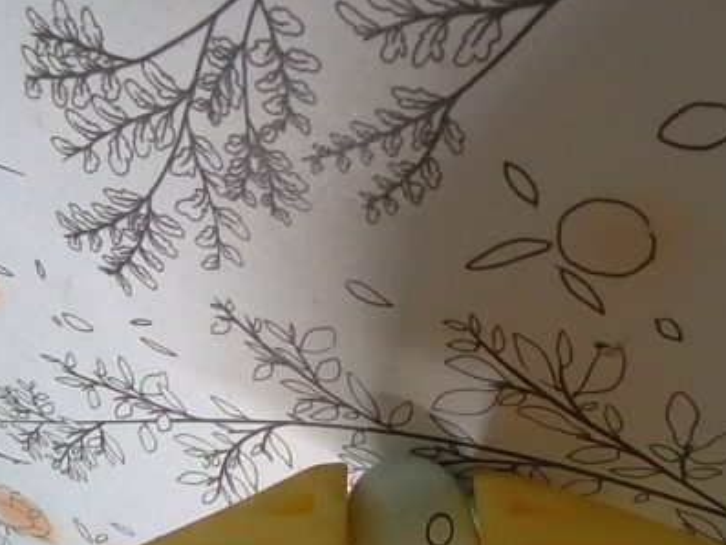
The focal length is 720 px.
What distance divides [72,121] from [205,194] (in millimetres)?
18

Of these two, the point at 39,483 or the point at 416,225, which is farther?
the point at 39,483

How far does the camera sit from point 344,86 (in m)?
0.07

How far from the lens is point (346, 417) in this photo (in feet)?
0.32

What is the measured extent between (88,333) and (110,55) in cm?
4.8

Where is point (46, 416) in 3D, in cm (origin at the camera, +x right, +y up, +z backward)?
(-5.5, -2.5, -12.9)

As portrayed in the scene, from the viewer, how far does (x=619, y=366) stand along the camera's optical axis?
7.4cm

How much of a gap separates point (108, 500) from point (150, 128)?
3.42 inches

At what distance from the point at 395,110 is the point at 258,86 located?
0.048 ft

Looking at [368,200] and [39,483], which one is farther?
[39,483]

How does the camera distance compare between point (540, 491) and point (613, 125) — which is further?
point (540, 491)

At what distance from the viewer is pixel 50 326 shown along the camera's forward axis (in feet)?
0.37

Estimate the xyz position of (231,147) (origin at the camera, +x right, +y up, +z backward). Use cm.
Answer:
(-1.4, 1.3, -7.7)

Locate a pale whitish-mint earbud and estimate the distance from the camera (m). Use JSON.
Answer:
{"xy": [414, 542], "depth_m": 0.085}

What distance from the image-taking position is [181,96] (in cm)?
7.6

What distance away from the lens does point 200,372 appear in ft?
0.34

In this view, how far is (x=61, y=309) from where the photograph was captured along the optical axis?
0.11 m

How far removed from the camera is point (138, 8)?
71mm
